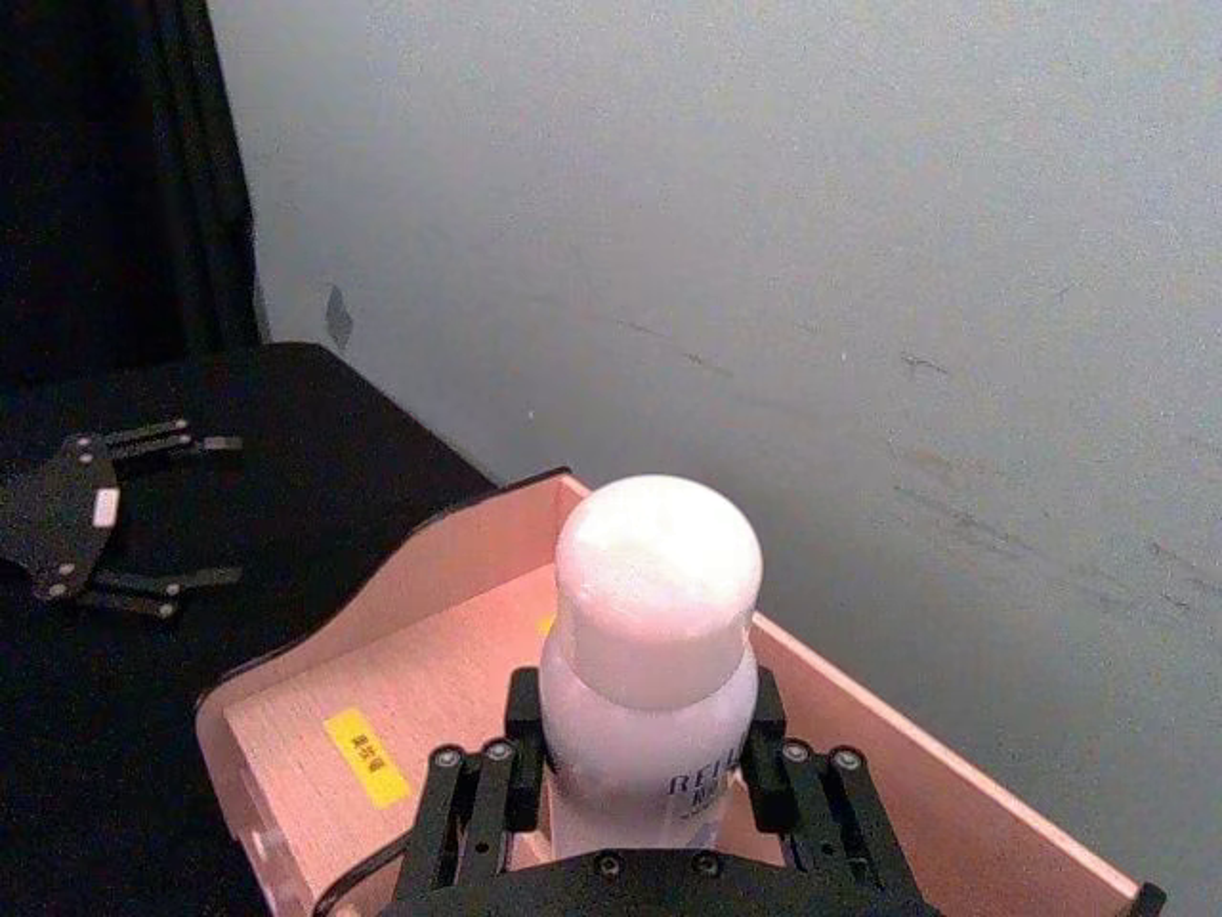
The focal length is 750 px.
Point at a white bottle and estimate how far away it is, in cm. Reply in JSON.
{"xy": [646, 669], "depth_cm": 11.7}
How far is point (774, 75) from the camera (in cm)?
32.7
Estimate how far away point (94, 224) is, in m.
0.830
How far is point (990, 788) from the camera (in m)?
0.236
